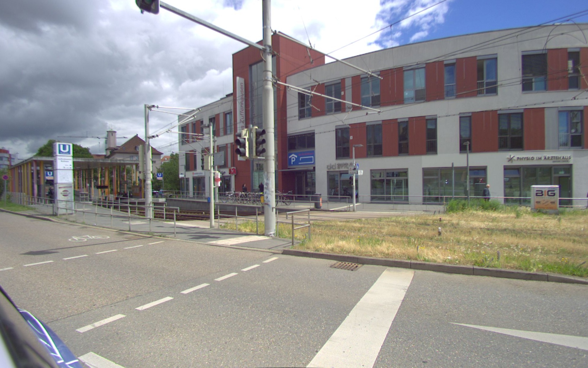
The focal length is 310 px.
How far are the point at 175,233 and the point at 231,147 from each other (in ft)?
87.8

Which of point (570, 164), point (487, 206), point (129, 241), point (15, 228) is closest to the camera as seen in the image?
point (129, 241)

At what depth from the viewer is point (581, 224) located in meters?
11.3

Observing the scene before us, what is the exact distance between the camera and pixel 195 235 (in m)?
10.7

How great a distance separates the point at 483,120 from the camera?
72.8ft

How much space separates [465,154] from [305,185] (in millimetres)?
14178

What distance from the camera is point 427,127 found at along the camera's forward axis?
23.7 meters

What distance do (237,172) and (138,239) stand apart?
25.2 metres

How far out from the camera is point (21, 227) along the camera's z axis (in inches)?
556

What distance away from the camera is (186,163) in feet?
152

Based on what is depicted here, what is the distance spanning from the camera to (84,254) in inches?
301

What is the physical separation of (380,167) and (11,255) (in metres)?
22.8

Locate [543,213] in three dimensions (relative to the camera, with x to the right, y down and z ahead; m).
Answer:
(12.89, 1.49, 15.51)

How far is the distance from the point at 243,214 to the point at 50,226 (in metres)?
11.3

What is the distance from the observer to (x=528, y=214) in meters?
14.8

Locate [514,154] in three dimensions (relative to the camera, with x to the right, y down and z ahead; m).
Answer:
(15.99, -1.97, 21.72)

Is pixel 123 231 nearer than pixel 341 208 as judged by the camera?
Yes

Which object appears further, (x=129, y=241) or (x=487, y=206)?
(x=487, y=206)

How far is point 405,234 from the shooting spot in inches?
390

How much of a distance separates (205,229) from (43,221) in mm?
10147

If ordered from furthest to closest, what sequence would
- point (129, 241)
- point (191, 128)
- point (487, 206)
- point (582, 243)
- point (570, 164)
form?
point (191, 128)
point (570, 164)
point (487, 206)
point (129, 241)
point (582, 243)

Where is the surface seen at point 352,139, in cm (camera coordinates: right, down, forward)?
(546, -359, 2629)

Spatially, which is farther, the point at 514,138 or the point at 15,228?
the point at 514,138
